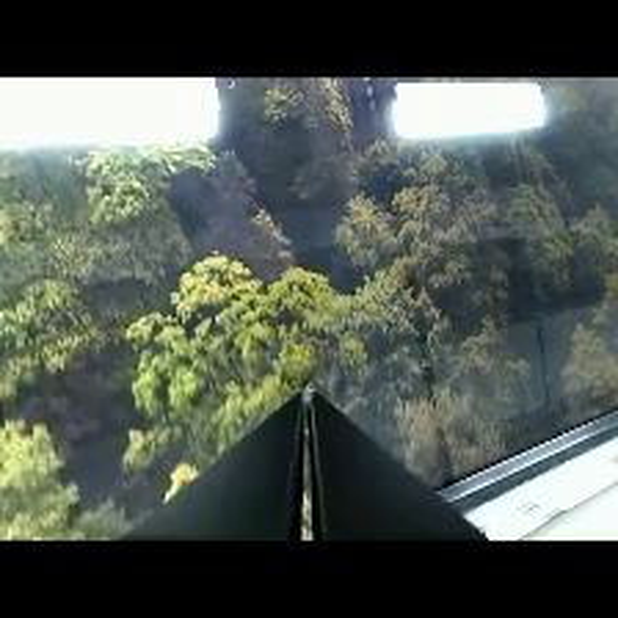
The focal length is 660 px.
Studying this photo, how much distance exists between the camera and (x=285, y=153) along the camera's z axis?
45.2cm

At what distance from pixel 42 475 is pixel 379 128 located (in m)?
0.336

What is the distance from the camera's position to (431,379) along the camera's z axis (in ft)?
1.634

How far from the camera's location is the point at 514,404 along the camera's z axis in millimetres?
543

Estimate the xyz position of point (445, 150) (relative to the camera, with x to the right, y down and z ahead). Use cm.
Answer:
(12.6, -13.6, 53.3)

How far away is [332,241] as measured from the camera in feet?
1.521

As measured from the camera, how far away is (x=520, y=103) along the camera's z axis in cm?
59.0

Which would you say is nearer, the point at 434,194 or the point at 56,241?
the point at 56,241

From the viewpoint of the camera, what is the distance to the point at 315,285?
0.452 metres

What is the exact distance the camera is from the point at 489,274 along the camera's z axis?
0.544 meters

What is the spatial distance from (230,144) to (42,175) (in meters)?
0.121

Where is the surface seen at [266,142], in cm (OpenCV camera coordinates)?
(-1.5, -11.9, 44.5)

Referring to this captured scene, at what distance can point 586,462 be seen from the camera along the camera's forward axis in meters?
0.572

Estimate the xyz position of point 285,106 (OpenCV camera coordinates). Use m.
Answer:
(-0.002, -0.147, 0.456)

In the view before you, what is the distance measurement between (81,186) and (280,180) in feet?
0.436

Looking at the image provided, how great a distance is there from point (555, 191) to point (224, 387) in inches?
14.86

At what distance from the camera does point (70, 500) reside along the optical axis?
14.11 inches

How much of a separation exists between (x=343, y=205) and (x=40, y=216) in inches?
8.17

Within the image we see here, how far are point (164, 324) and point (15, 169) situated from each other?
0.118 metres

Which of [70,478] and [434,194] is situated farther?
[434,194]
